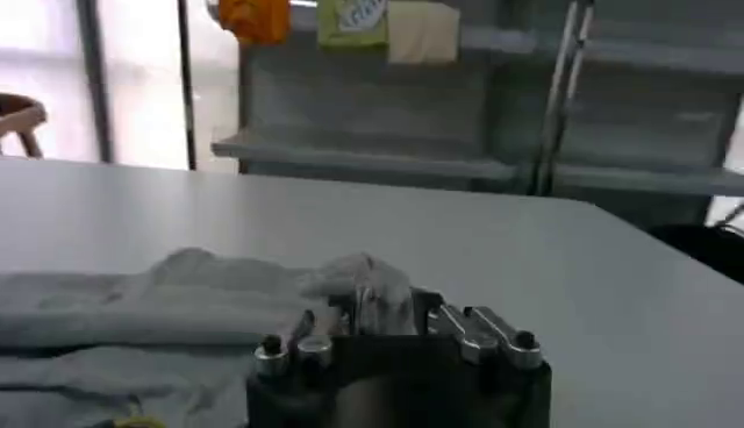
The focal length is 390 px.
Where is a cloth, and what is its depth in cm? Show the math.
Pixel: (422, 21)
Edges: (388, 32), (458, 32)
Span in pixels = 458 - 388 = 70 px
Physical span ≈ 18.9 cm
Distance = focal length * physical span / span in pixels = 390 * 18.9 / 70 = 105.3 cm
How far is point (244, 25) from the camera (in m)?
0.997
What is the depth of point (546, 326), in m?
0.284
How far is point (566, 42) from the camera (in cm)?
94.7
